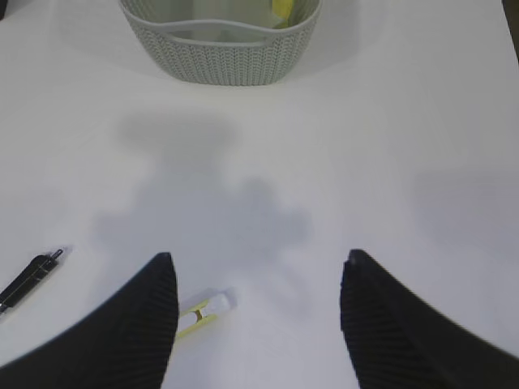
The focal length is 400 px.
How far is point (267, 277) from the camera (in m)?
0.31
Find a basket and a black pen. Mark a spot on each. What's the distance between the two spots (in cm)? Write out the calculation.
Basket: pixel (262, 54), depth: about 29.4 cm
Black pen: pixel (44, 263), depth: about 29.8 cm
Gap across the image: about 22.4 cm
Depth gap = 29.8 - 29.4 = 0.4 cm
Distance = sqrt(gap across the image^2 + depth gap^2) = sqrt(22.4^2 + 0.4^2) = 22.4 cm
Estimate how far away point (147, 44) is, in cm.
31.0
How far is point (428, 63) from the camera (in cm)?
37.0
